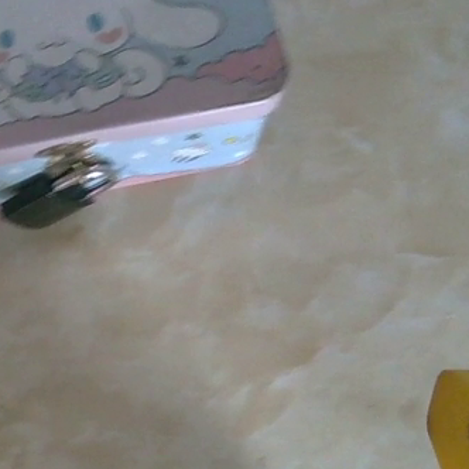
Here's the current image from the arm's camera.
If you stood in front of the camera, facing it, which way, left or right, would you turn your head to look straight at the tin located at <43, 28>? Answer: Right.
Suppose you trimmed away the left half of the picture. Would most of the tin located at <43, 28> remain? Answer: No.
